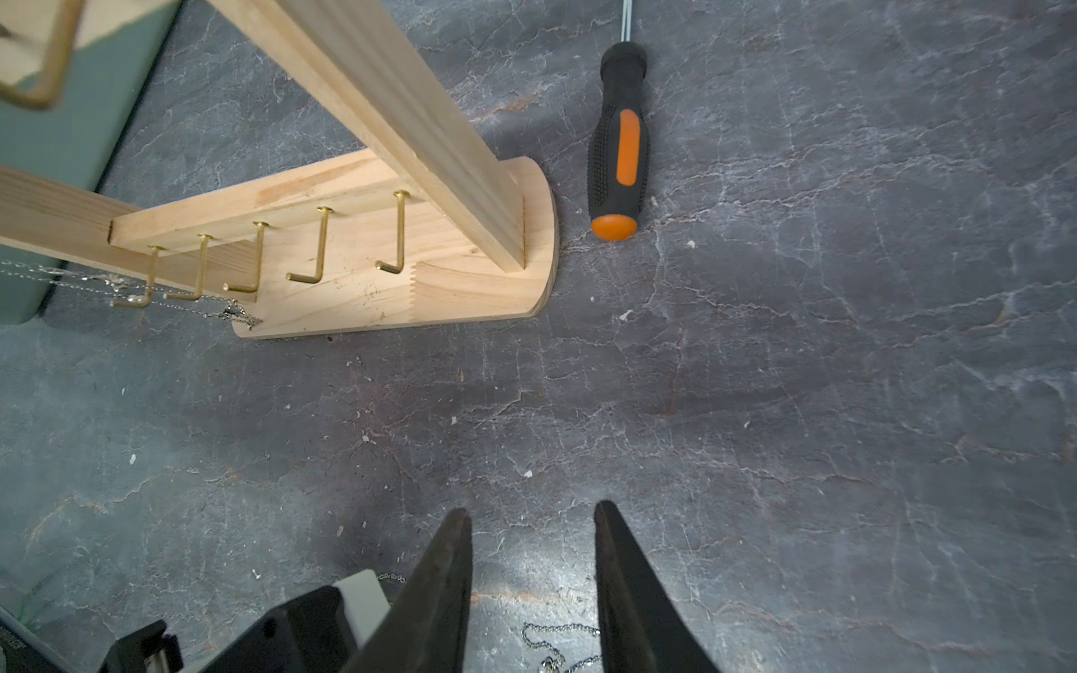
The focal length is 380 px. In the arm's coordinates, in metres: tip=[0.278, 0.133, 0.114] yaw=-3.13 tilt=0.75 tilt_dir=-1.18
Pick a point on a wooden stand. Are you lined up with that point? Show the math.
Wooden stand: at (480, 218)
Where the gripper would land if lowered vertically: (598, 478)
Gap right in the image: about -0.035 m
Gap up in the image: about 0.104 m
Image right, in the arm's axes = (cos(yaw), sin(yaw)) = (cos(-3.13), sin(-3.13)) = (-1.000, -0.012)
Image up, in the arm's axes = (-sin(yaw), cos(yaw)) = (0.012, -1.000)
Move = gap right * image right + gap up * image up = -0.035 * (-1.000, -0.012) + 0.104 * (0.012, -1.000) = (0.036, -0.104) m
Goal = tip + move = (0.278, 0.133) + (0.036, -0.104) = (0.314, 0.029) m
Length of the move = sqrt(0.036^2 + (-0.104)^2) = 0.110 m
Lined up (within 0.02 m)? 0.110 >= 0.02, so no
